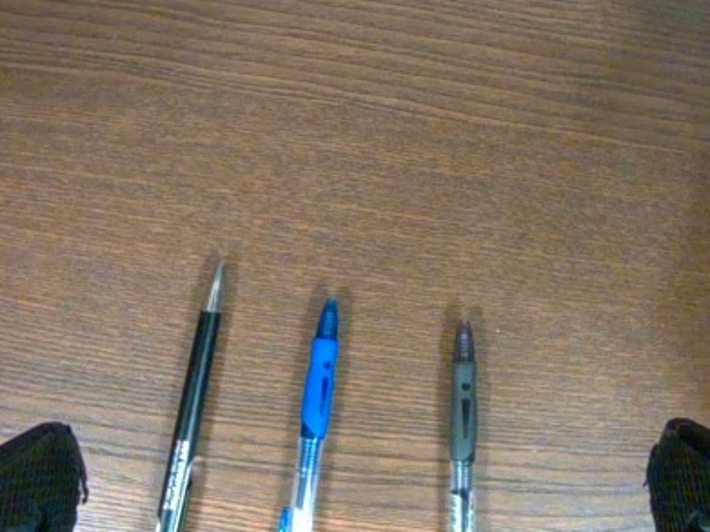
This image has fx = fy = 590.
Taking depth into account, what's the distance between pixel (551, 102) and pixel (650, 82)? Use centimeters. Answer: 4.6
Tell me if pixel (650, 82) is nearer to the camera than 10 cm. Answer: No
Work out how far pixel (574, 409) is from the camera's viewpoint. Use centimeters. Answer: 25.2
